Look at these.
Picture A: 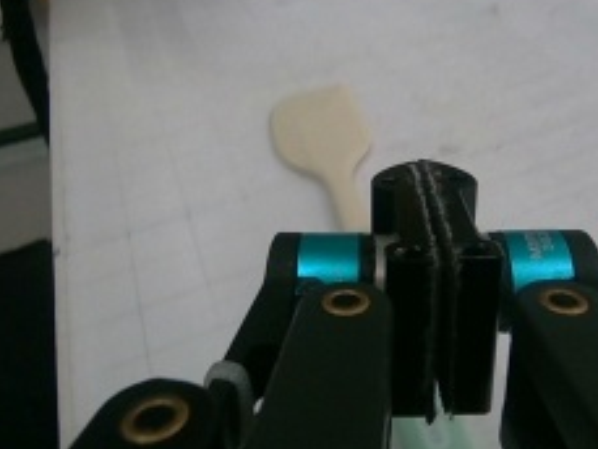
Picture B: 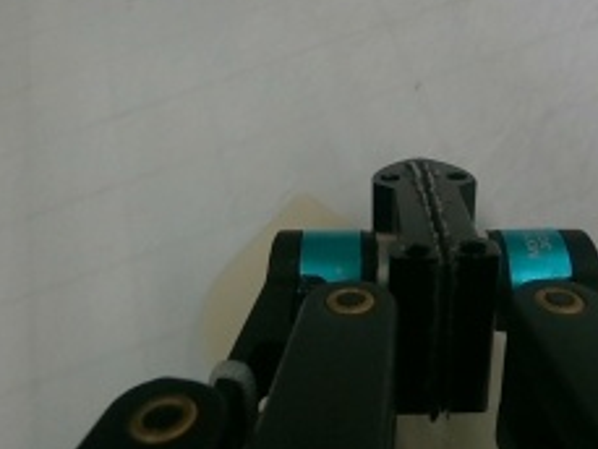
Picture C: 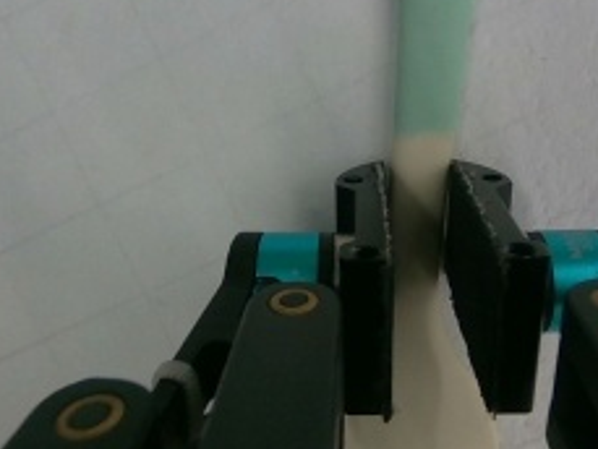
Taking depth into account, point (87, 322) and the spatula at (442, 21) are 90 mm apart.
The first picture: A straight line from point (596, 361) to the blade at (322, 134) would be 212 mm long.
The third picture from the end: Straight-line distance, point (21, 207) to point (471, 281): 1325 mm.
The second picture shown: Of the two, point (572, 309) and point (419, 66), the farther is point (419, 66).
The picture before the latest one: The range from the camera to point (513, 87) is 121 mm.
